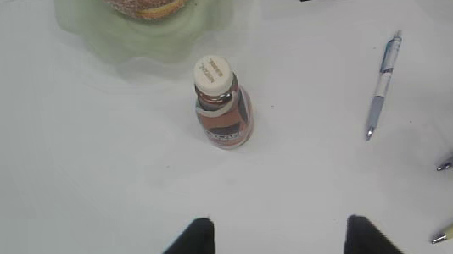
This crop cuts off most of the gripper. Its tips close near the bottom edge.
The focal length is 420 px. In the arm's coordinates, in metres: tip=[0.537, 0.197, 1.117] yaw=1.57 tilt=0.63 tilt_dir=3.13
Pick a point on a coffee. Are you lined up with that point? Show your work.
Coffee: pixel (223, 109)
Going straight down, the gripper lands at: (269, 247)
Offset right in the image ~ -0.044 m
Offset up in the image ~ 0.121 m
Image right, in the arm's axes = (cos(yaw), sin(yaw)) = (cos(1.57), sin(1.57)) = (0.001, 1.000)
Image up, in the arm's axes = (-sin(yaw), cos(yaw)) = (-1.000, 0.001)
Move = offset right * image right + offset up * image up = -0.044 * (0.001, 1.000) + 0.121 * (-1.000, 0.001) = (-0.121, -0.044) m
Goal = tip + move = (0.537, 0.197) + (-0.121, -0.044) = (0.416, 0.153) m
Length of the move = sqrt((-0.121)**2 + (-0.044)**2) = 0.129 m
Lined up (within 0.02 m)? 0.129 >= 0.02, so no
